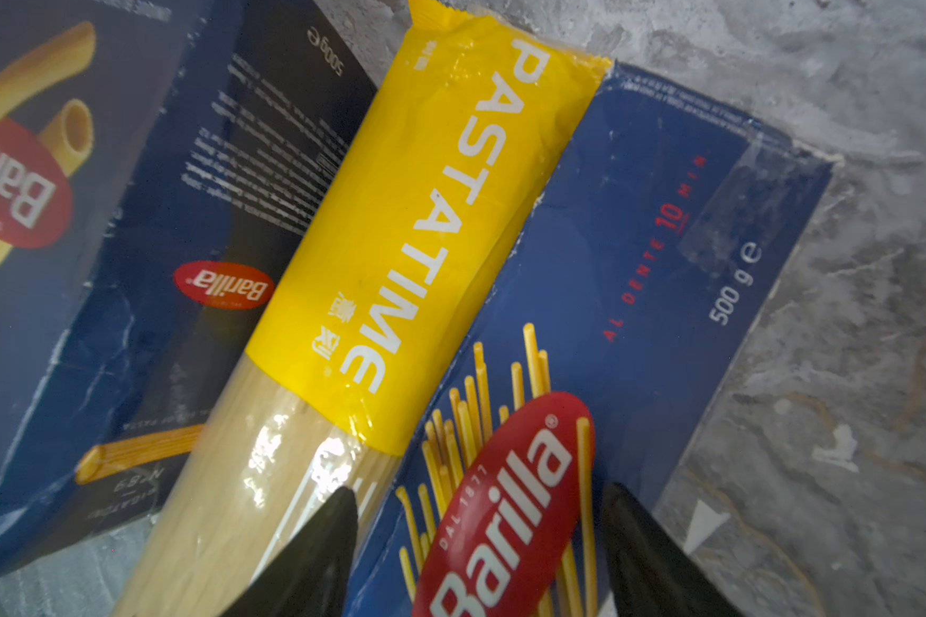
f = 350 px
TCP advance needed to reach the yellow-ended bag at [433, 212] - 2.5 inches
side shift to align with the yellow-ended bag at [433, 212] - 0.5 inches left
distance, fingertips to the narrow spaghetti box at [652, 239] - 3.3 inches
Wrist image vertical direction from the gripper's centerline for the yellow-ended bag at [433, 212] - up
